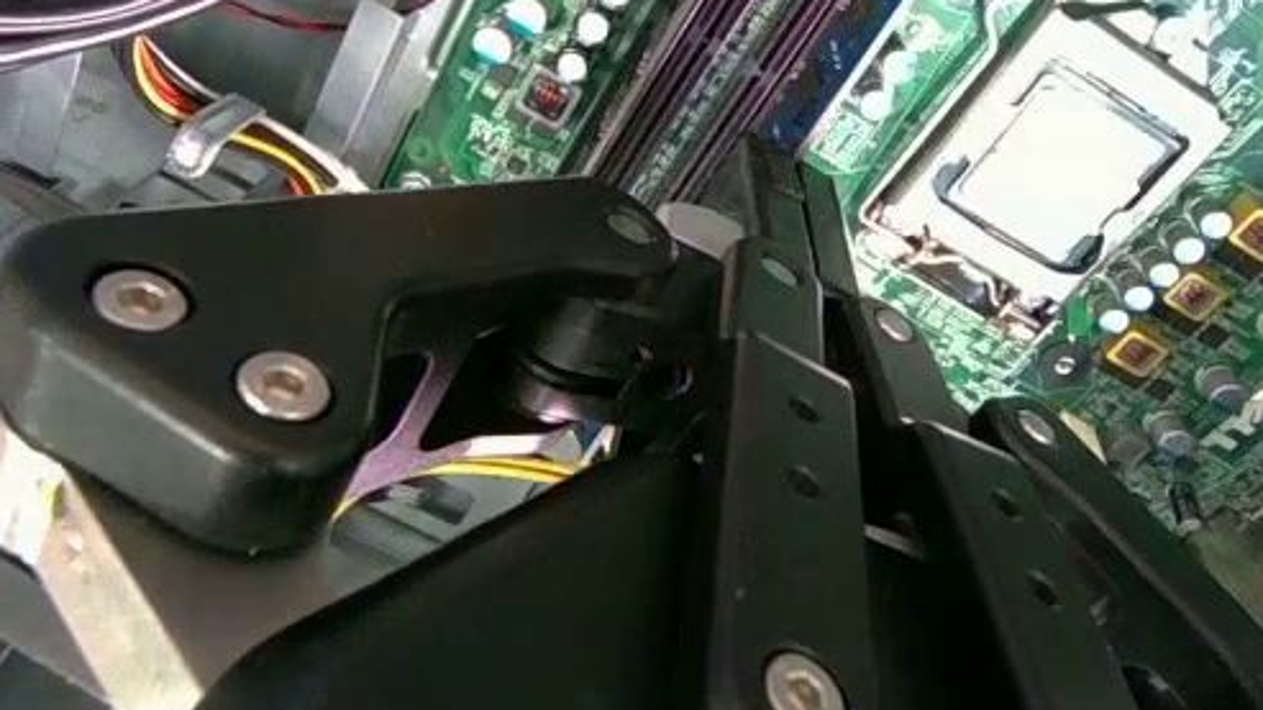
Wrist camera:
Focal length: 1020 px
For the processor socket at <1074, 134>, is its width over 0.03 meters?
Yes
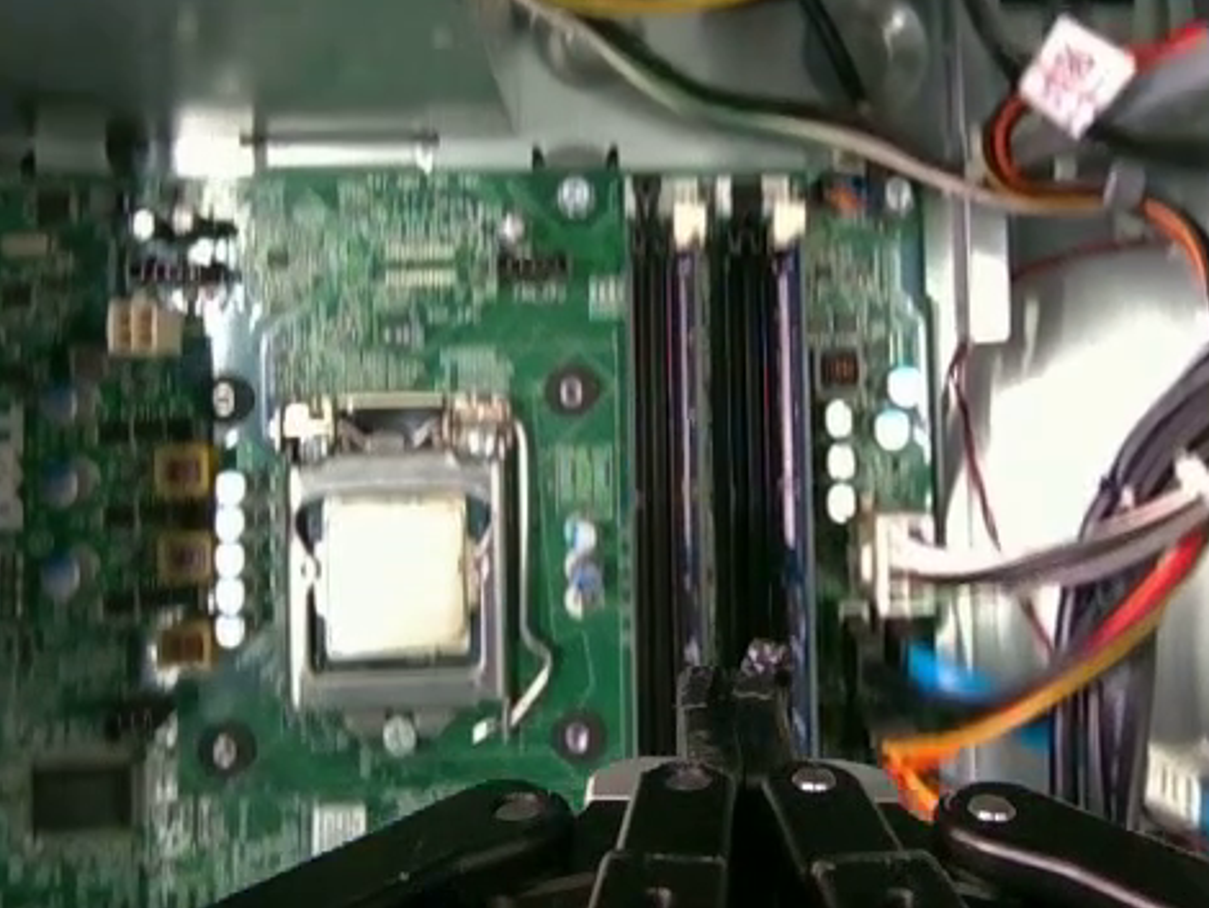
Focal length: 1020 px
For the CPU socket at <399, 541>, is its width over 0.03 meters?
Yes
